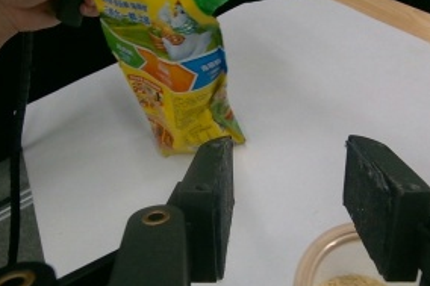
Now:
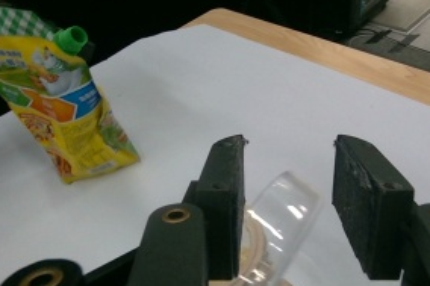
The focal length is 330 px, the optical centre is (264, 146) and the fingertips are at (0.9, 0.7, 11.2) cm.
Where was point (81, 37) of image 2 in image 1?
out of view
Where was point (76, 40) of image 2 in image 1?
out of view
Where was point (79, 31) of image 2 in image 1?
out of view
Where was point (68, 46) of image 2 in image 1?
[208, 2]
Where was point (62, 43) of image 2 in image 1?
out of view
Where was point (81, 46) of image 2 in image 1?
[221, 3]
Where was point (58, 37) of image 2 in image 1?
out of view
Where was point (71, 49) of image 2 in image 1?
[209, 6]
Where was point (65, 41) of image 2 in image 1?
out of view
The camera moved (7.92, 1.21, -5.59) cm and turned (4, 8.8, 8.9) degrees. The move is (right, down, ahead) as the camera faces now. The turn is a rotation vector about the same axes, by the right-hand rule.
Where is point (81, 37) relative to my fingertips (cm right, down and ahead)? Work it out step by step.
Same point in image 1: out of view, so can't triangulate
Depth by eye ≈ 28.2 cm
Right of the camera ≈ -15.8 cm
Down from the camera ≈ -9.4 cm
Offset = (right, down, depth) - fingertips = (-15.8, -9.4, 28.2) - (0.9, 0.7, 11.2) = (-16.7, -10.1, 17.0) cm
Between the fingers? no
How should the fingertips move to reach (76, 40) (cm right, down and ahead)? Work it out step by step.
Same point in image 1: out of view, so can't triangulate
Depth by eye ≈ 27.8 cm
Right of the camera ≈ -16.0 cm
Down from the camera ≈ -9.0 cm
Offset = (right, down, depth) - fingertips = (-16.0, -9.0, 27.8) - (0.9, 0.7, 11.2) = (-16.9, -9.7, 16.6) cm
Between the fingers? no
